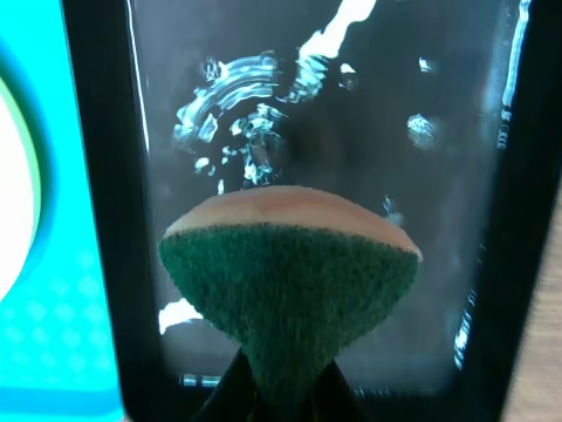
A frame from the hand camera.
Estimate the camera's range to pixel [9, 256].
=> 204 mm
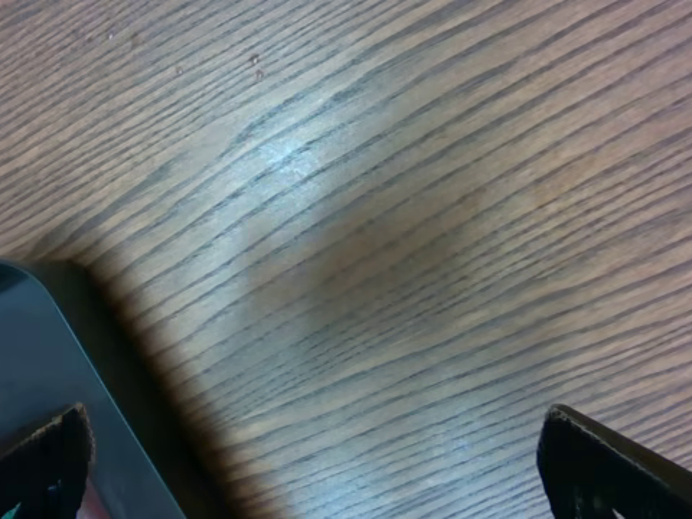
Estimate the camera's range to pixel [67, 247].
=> 202 mm
